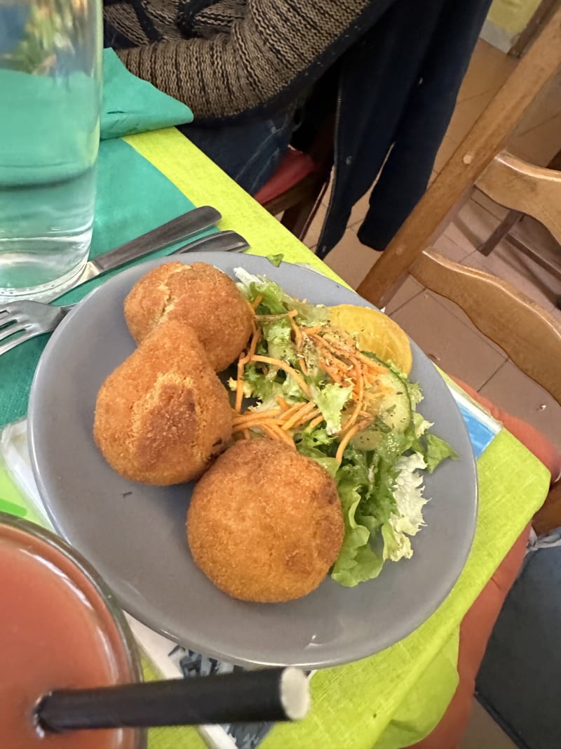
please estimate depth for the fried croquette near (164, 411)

Around 47.0 cm.

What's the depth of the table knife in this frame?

Around 59.6 cm.

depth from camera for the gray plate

Around 47.8 cm.

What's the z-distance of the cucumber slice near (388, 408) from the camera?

Around 54.2 cm.

